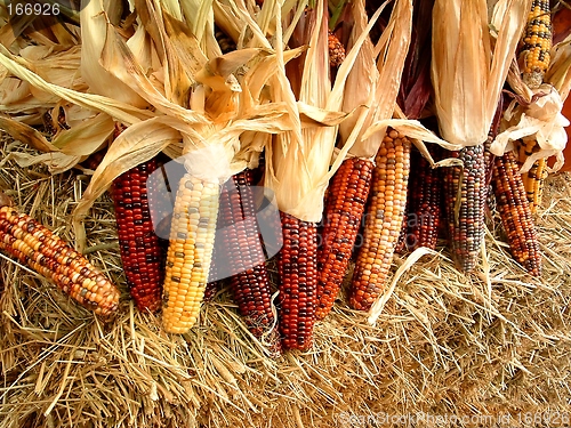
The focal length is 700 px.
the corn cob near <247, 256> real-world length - 17.0 cm
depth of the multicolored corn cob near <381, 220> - 72.7 cm
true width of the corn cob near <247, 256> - 4.4 cm
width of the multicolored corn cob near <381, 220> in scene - 3.4 cm
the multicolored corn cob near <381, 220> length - 18.8 cm
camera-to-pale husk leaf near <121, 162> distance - 59.8 cm
